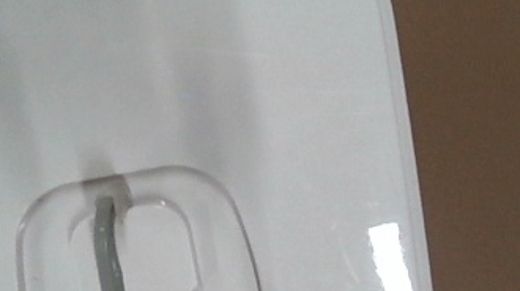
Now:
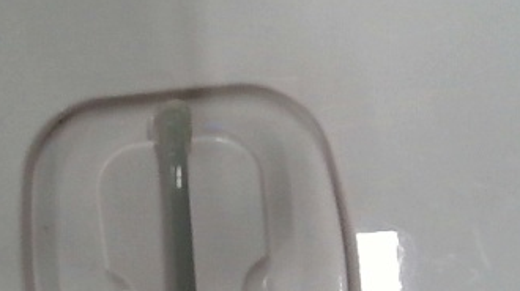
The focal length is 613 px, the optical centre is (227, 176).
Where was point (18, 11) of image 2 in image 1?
[2, 126]
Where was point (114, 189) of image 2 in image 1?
[83, 247]
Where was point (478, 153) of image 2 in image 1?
[344, 199]
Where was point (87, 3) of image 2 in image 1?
[52, 117]
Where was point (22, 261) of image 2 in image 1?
out of view
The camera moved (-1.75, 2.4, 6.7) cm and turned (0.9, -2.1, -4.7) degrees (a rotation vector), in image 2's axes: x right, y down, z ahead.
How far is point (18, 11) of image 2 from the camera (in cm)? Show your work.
In image 1: (2, 126)
Lens distortion: small
Without the rotation = (2, 126) rotated by (-0.9, 2.1, 4.7) degrees = (32, 119)
Parallax in y = 119 - 11 = 108 px
Pixels from centre = 119 - 176 = -57 px
Depth = (focal length × move down - pixels from centre × move ahead) / parallax = (613 × 2.4 - (-57) × 6.7) / 108 = (1471.2 - (-381.9)) / 108 = 1853.1 / 108 = 17.2 cm
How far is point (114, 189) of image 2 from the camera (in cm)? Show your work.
In image 1: (83, 247)
Lens distortion: small
Without the rotation = (83, 247) rotated by (-0.9, 2.1, 4.7) degrees = (101, 245)
Parallax in y = 245 - 189 = 56 px
Pixels from centre = 245 - 176 = 69 px
Depth = (focal length × move down - pixels from centre × move ahead) / parallax = (613 × 2.4 - 69 × 6.7) / 56 = (1471.2 - 462.3) / 56 = 1008.9 / 56 = 18.0 cm
